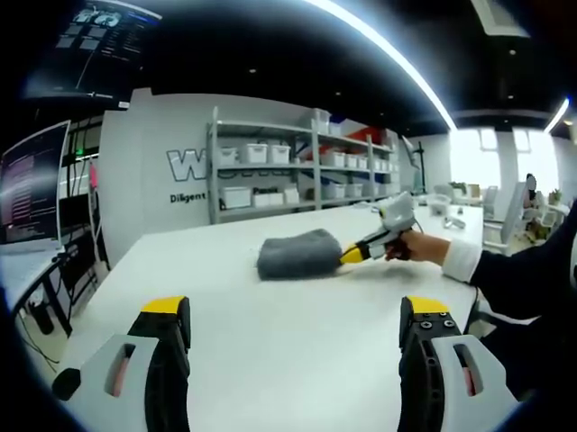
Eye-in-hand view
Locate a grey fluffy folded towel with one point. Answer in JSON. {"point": [297, 255]}
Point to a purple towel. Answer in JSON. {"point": null}
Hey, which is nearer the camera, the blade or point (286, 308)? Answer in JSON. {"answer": null}
